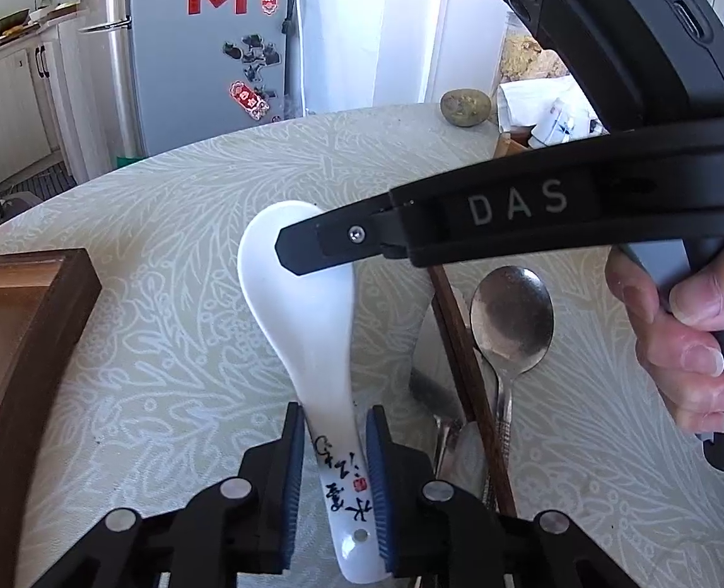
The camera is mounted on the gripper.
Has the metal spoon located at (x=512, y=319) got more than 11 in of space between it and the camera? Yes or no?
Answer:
no
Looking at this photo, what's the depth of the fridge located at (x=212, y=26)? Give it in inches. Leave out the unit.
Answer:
23.5
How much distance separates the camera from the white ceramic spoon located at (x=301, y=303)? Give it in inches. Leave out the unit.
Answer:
5.4
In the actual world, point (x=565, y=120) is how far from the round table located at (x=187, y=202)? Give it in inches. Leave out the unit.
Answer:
13.1
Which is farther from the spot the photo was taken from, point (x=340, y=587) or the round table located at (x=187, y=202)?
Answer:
round table located at (x=187, y=202)
